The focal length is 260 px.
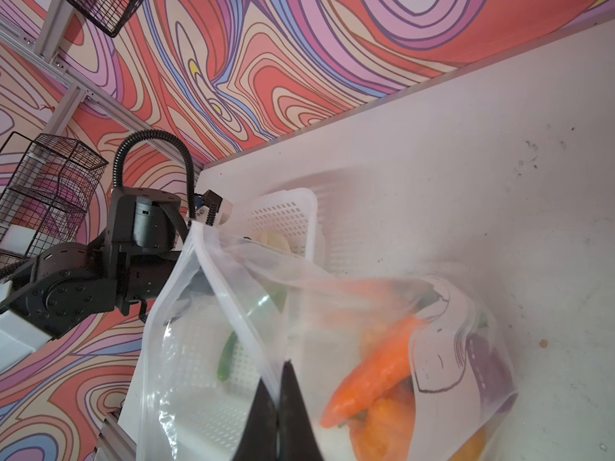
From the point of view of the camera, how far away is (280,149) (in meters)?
0.660

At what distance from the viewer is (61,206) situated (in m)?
0.537

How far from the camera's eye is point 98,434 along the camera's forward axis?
24.02 inches

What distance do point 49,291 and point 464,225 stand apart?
1.552 feet

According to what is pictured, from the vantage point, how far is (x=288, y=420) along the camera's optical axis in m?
0.067

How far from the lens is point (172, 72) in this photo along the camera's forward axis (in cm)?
57.9

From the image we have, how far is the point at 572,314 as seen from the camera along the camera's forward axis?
0.287 m

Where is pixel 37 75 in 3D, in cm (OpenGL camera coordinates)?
(-65.6, 35.5, -55.4)

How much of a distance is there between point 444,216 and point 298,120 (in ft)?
1.369

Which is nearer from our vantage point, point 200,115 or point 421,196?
point 421,196

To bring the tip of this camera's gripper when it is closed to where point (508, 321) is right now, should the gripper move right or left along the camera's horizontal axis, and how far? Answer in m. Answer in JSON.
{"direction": "right", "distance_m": 0.228}

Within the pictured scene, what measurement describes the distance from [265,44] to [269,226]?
33.6cm

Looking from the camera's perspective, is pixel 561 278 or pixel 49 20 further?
pixel 49 20

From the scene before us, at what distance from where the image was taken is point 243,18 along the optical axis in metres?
0.462

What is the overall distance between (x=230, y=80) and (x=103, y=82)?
1.220 feet

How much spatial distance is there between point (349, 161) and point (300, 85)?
0.204 meters

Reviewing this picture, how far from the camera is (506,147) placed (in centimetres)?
37.9

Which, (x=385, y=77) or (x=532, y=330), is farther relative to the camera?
(x=385, y=77)

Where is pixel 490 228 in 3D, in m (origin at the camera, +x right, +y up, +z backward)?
(0.226, 0.003, -0.351)

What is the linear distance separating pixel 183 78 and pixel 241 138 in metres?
0.202

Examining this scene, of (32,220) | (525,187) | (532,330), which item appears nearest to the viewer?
(532,330)

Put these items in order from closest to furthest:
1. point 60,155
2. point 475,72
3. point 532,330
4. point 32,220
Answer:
point 532,330
point 475,72
point 32,220
point 60,155

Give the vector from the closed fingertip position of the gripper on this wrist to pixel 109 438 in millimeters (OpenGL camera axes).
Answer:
(-475, -430, -490)

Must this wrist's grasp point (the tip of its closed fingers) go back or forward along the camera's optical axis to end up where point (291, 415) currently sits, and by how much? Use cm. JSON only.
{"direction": "back", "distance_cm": 2.5}

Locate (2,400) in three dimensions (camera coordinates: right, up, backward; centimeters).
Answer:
(-64.7, -33.9, -47.7)

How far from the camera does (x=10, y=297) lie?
0.660 ft

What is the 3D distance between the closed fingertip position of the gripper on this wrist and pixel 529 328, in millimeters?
319
